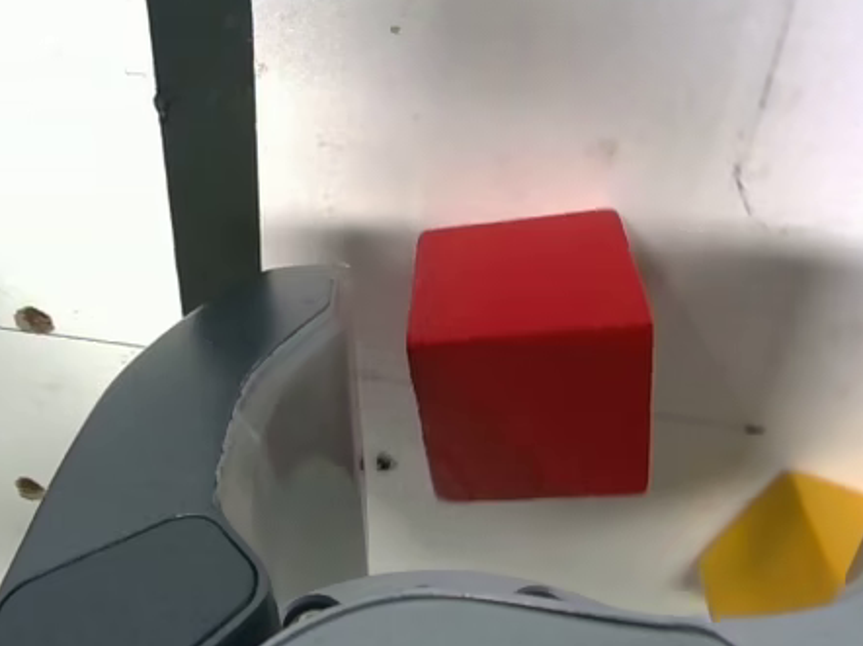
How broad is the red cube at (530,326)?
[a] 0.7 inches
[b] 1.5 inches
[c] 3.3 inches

b

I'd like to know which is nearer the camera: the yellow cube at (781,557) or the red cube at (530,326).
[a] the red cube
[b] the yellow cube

a

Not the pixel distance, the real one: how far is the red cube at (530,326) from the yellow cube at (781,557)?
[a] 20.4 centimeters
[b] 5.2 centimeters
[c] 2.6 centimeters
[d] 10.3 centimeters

d

